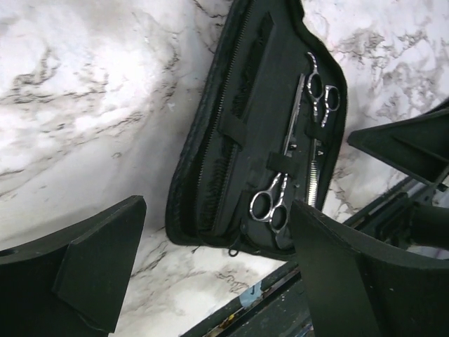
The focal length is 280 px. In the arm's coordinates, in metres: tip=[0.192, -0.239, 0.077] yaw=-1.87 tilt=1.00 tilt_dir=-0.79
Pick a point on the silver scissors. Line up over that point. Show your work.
Silver scissors: at (269, 193)
Going straight down, the gripper lands at: (180, 198)
Error right in the picture ≈ 0.094 m
Error up in the picture ≈ -0.005 m
Picture right, in the arm's axes = (cos(yaw), sin(yaw)) = (cos(-1.87), sin(-1.87)) = (-0.295, -0.956)
Picture up, in the arm's axes = (-sin(yaw), cos(yaw)) = (0.956, -0.295)
Move = error right × picture right + error up × picture up = 0.094 × (-0.295, -0.956) + (-0.005) × (0.956, -0.295) = (-0.033, -0.088) m
New position = tip + move = (0.192, -0.239) + (-0.033, -0.088) = (0.159, -0.327) m
Length of the move = √((-0.033)² + (-0.088)²) = 0.094 m
Lined up already (within 0.02 m)? 0.094 ≥ 0.02, so no
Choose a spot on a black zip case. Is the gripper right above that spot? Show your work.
Black zip case: at (239, 154)
Going straight down, the gripper lands at: (180, 198)
Error right in the picture ≈ 0.053 m
Error up in the picture ≈ 0.030 m
Picture right, in the arm's axes = (cos(yaw), sin(yaw)) = (cos(-1.87), sin(-1.87)) = (-0.295, -0.956)
Picture up, in the arm's axes = (-sin(yaw), cos(yaw)) = (0.956, -0.295)
Move = error right × picture right + error up × picture up = 0.053 × (-0.295, -0.956) + 0.030 × (0.956, -0.295) = (0.013, -0.060) m
New position = tip + move = (0.192, -0.239) + (0.013, -0.060) = (0.205, -0.299) m
Length of the move = √(0.013² + (-0.060)²) = 0.061 m
Lined up (within 0.02 m)? 0.061 ≥ 0.02, so no
